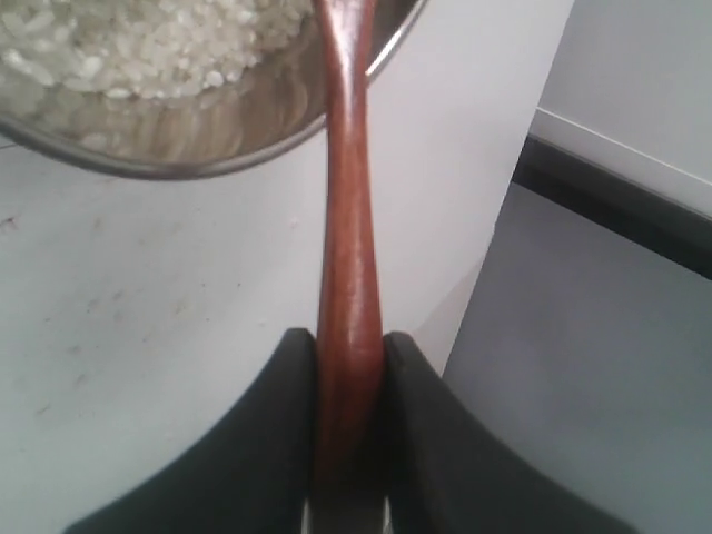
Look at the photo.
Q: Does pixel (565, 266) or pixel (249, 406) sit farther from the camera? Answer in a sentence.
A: In terms of distance to the camera, between pixel (565, 266) and pixel (249, 406) the larger belongs to pixel (565, 266).
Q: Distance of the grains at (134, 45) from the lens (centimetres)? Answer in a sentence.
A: From the lens, the grains at (134, 45) are about 16.3 cm away.
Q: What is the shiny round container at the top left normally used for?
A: It is normally used for holding or mixing food.
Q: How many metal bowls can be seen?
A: Just one
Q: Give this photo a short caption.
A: Gripper holding a reddish-brown stick
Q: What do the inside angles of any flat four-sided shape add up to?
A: They add up to 360 degrees.
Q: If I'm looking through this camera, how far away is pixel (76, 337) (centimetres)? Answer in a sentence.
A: Pixel (76, 337) appears at a camera distance of 19.9 cm.
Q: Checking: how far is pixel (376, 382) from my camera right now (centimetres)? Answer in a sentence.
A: From the look of it, pixel (376, 382) is 10.1 cm from the camera.
